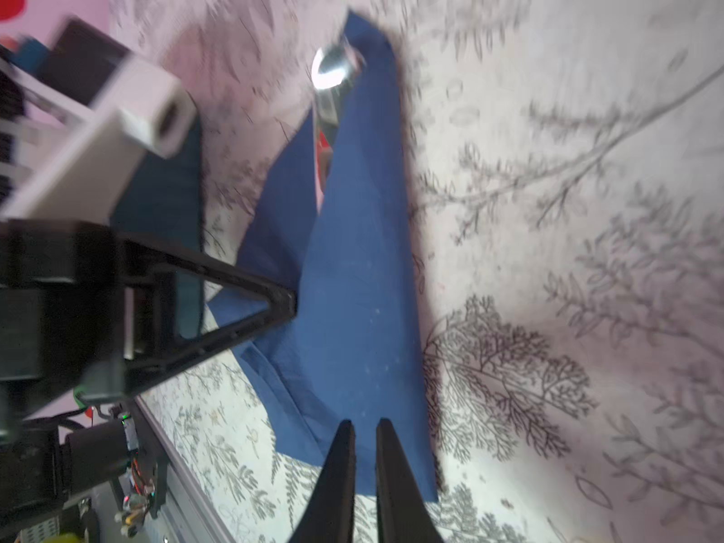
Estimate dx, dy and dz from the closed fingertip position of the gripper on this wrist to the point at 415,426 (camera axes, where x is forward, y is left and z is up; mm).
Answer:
(28, -22, -10)

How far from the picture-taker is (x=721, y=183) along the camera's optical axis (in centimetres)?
7.2

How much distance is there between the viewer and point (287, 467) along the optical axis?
0.191 m

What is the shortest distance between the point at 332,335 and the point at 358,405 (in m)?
0.032

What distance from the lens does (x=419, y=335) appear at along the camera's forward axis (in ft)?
0.404

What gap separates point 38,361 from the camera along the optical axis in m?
0.096

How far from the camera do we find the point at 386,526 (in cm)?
6.1

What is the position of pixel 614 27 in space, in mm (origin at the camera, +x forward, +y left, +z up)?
(83, -71, 64)

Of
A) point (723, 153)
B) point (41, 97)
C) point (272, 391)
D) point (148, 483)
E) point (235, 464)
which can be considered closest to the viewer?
point (723, 153)

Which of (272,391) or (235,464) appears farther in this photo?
(235,464)

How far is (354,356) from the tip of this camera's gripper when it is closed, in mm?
46

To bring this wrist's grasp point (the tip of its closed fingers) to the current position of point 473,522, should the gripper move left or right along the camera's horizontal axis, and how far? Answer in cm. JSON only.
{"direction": "right", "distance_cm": 4.1}

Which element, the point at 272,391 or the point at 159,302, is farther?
the point at 272,391

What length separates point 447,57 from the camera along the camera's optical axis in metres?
0.116

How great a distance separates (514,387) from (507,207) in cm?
5.7

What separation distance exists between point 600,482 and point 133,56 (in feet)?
0.734

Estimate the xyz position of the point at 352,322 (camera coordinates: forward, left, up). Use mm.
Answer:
(137, 4, -21)

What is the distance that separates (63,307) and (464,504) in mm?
158

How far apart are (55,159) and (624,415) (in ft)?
0.690

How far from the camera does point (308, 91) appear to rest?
0.557ft

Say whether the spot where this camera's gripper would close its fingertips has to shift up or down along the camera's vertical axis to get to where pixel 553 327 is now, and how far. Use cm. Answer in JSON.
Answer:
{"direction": "up", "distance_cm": 3.2}

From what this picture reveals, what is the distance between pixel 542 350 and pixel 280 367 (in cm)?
13.7

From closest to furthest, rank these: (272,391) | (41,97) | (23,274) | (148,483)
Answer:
(23,274) < (41,97) < (272,391) < (148,483)

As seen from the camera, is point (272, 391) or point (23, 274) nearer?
point (23, 274)

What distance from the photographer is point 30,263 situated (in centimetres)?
9.7

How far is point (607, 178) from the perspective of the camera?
0.086 m

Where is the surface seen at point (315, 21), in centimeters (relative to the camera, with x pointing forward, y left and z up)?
(16.5, 2.6, 12.9)
